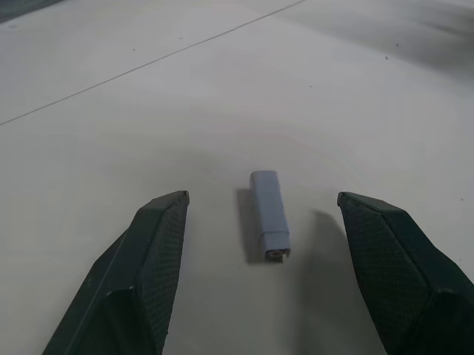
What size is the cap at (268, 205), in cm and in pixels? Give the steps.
Physical size ≈ 3.3 cm
Edge pixels: (262, 171), (279, 262)
Size in the image = √((279 − 262)² + (262 − 171)²) = 93 px
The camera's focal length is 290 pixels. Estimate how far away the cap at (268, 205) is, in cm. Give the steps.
Distance from the camera = focal length × physical size / size in the image = 290 × 3.3 / 93 = 10.3 cm
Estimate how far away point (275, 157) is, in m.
0.129
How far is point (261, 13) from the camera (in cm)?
24.2
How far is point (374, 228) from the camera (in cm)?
7.6
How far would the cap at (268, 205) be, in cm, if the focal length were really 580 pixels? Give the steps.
Distance from the camera = focal length × physical size / size in the image = 580 × 3.3 / 93 = 20.6 cm
